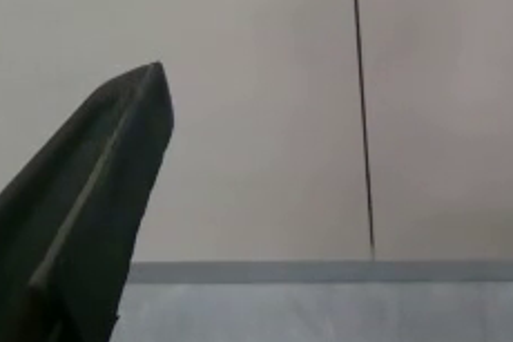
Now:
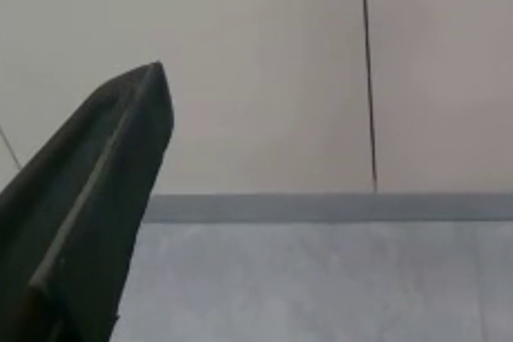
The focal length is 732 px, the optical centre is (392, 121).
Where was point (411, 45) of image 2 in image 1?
[413, 110]
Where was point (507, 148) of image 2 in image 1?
out of view
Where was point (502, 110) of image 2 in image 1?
out of view
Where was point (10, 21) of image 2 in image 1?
out of view
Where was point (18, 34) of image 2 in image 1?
out of view
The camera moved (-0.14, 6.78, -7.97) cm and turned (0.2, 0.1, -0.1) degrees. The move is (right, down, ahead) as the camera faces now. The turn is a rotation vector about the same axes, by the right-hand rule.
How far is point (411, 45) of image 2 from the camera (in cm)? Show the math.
In image 1: (413, 110)
Lens distortion: small
With the camera's turn undone = (413, 110) rotated by (-0.2, -0.1, 0.1) degrees = (412, 113)
Parallax in y = 113 - 45 = 68 px
Pixels from centre = 113 - 121 = -8 px
Depth = (focal length * move down - pixels from centre * move ahead) / parallax = (732 * 6.78 - (-8) * (-7.97)) / 68 = (4962.96 - 63.76) / 68 = 4899.2 / 68 = 72.0 cm
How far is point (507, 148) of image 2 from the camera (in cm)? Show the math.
In image 1: out of view, so can't triangulate
Depth: about 83.7 cm
